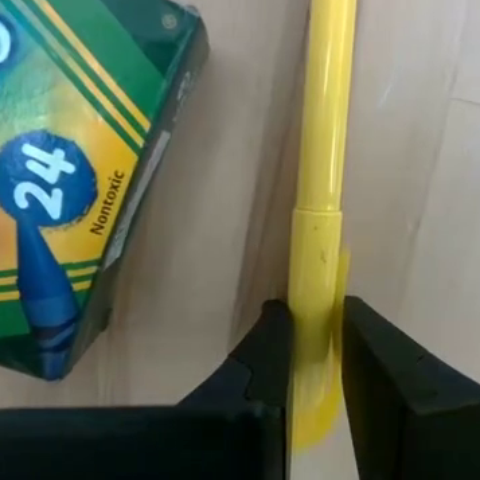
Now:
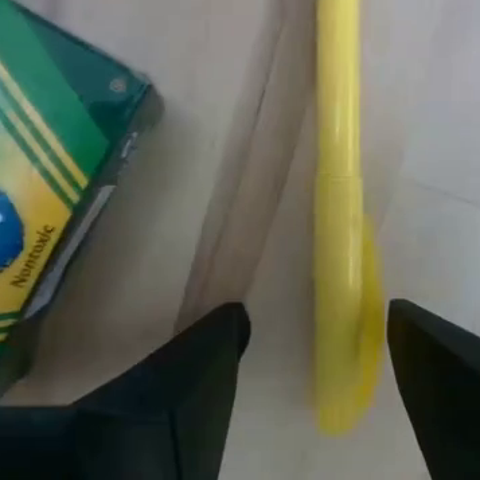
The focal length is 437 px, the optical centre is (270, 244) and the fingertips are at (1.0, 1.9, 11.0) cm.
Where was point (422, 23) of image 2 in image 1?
out of view
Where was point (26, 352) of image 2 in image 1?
[105, 301]
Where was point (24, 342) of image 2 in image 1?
[104, 290]
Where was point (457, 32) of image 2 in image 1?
out of view
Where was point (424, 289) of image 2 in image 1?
[476, 234]
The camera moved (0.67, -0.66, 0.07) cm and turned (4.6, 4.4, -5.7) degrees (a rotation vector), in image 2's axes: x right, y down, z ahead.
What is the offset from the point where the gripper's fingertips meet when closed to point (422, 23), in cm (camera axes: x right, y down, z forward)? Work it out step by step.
In image 1: out of view, so can't triangulate
Depth by eye ≈ 11.0 cm
Right of the camera = (x - centre x) * depth / focal length = (422 - 270) * 11.0 / 437 = 3.8 cm
Down from the camera = (y - centre y) * depth / focal length = (23 - 244) * 11.0 / 437 = -5.6 cm
From the fingertips = (right, down, depth) - fingertips = (3.8, -5.6, 11.0) - (1.0, 1.9, 11.0) = (2.8, -7.5, 0.0) cm
Is that point where the fingertips would close? no
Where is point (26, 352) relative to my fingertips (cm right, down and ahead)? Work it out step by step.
In image 1: (105, 301)
Lens distortion: small
Corrected for the turn = (105, 301) rotated by (-4.6, -4.4, 5.7) degrees = (56, 320)
Disparity in y = 320 - 352 = -32 px
Pixels from centre = 320 - 244 = 76 px
Depth = (focal length * move down - pixels from centre * move ahead) / disparity = (437 * (-0.66) - 76 * 0.07) / (-32) = (-288.42 - 5.32) / (-32) = -293.74 / (-32) = 9.2 cm
Right of the camera = (x - centre x) * depth / focal length = (26 - 270) * 9.2 / 437 = -5.1 cm
Down from the camera = (y - centre y) * depth / focal length = (352 - 244) * 9.2 / 437 = 2.3 cm
From the fingertips = (right, down, depth) - fingertips = (-5.1, 2.3, 9.2) - (1.0, 1.9, 11.0) = (-6.1, 0.4, -1.8) cm
Is that point where the fingertips would close? no
